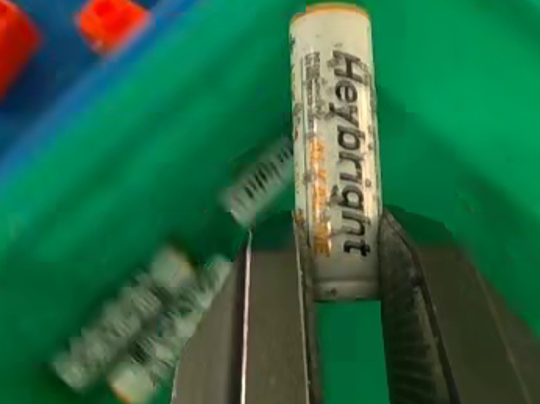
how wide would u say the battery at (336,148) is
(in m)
The battery at (336,148): about 0.014 m.
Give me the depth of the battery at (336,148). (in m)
Maybe 0.102 m.
